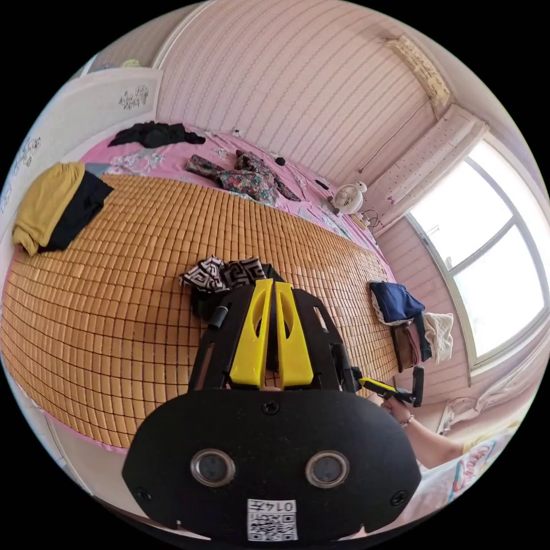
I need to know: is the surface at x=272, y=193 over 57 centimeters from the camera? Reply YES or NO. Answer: YES
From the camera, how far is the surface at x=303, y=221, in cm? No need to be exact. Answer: Approximately 76 centimeters
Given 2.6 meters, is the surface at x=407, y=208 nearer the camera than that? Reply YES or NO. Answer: YES
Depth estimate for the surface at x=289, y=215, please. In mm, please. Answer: Approximately 722 millimeters
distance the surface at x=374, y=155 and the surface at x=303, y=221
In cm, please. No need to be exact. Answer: Approximately 171 centimeters
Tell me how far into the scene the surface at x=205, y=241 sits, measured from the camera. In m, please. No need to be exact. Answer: Approximately 0.42 meters
